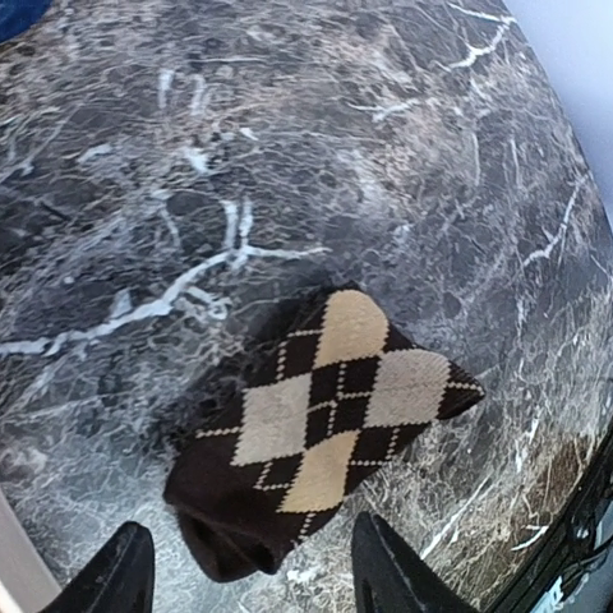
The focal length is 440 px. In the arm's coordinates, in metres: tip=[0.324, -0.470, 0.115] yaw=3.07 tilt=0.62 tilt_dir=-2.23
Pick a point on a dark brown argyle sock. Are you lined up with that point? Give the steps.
Dark brown argyle sock: at (346, 392)
Spot straight below the gripper: (175, 459)
Offset right in the picture ≈ 0.079 m
Offset up in the picture ≈ 0.022 m
Picture right, in the arm's axes = (cos(yaw), sin(yaw)) = (cos(3.07), sin(3.07)) = (-0.997, 0.072)
Picture up, in the arm's axes = (-sin(yaw), cos(yaw)) = (-0.072, -0.997)
Move = offset right × picture right + offset up × picture up = 0.079 × (-0.997, 0.072) + 0.022 × (-0.072, -0.997) = (-0.080, -0.016) m
Goal = tip + move = (0.324, -0.470) + (-0.080, -0.016) = (0.244, -0.486) m
Length of the move = √((-0.080)² + (-0.016)²) = 0.082 m
Lined up (within 0.02 m)? 0.082 ≥ 0.02, so no
